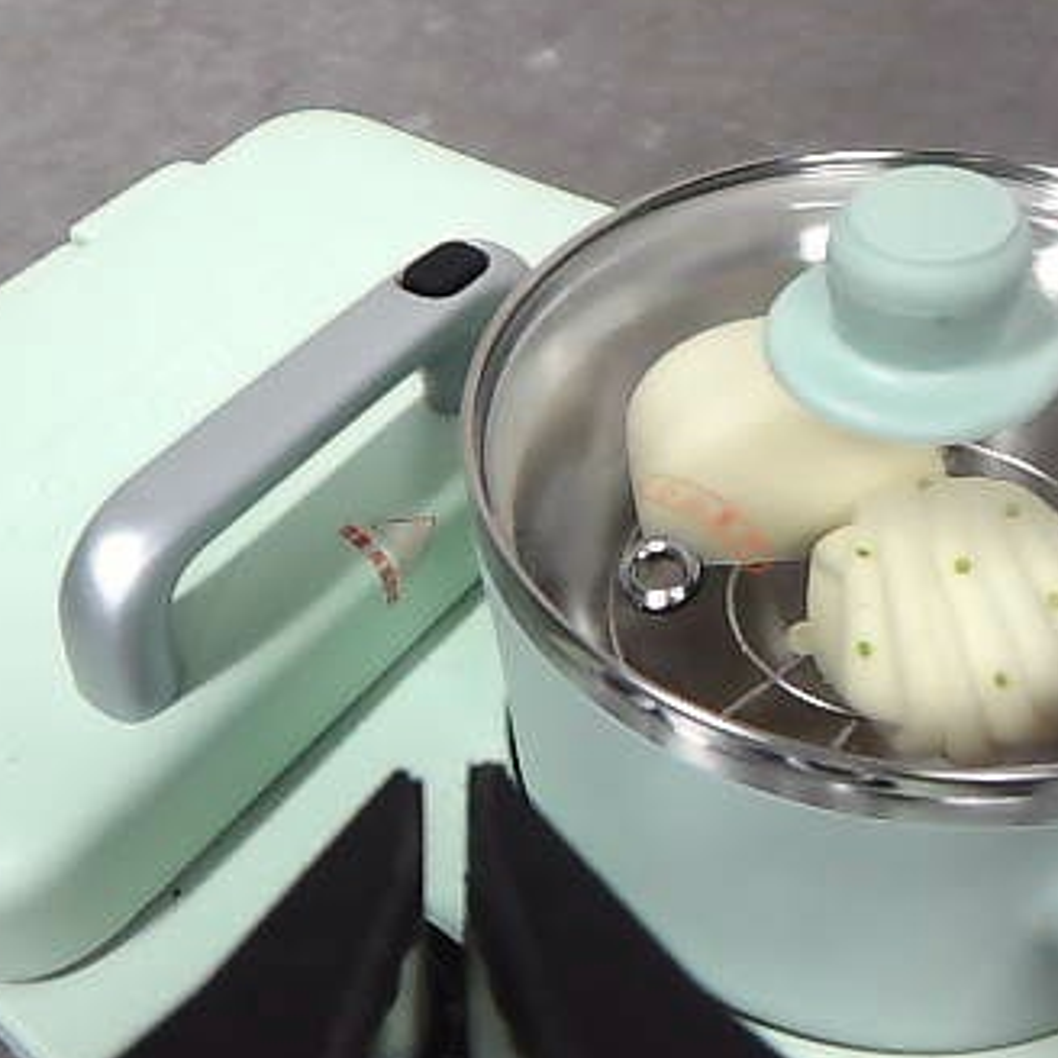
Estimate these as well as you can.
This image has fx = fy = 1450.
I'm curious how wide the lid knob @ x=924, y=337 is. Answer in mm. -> 42mm
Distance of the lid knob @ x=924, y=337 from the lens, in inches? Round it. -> 9in
